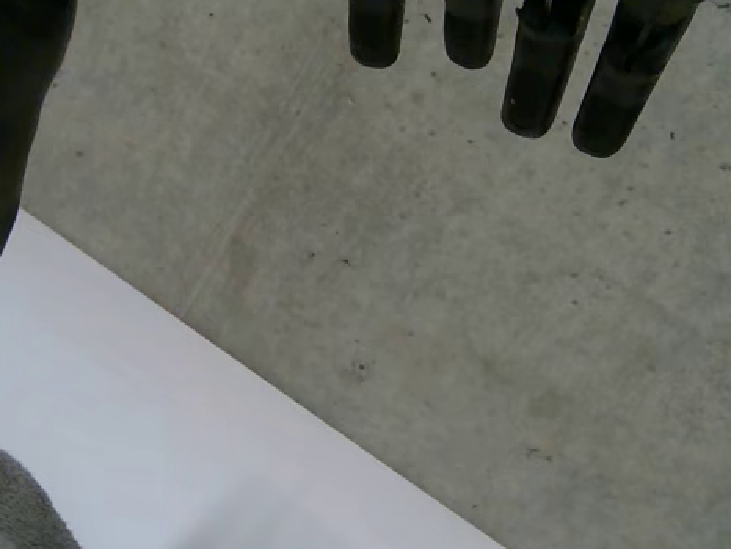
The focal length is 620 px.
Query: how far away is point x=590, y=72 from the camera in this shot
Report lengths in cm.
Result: ~59.9 centimeters
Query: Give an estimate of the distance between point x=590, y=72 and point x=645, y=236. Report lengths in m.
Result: ~0.166 meters
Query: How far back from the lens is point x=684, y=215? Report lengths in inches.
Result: ~23.4 inches
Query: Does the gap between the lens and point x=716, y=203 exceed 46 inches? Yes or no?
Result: No
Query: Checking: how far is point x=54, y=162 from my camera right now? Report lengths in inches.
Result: ~28.9 inches
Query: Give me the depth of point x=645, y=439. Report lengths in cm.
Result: ~62.2 centimeters
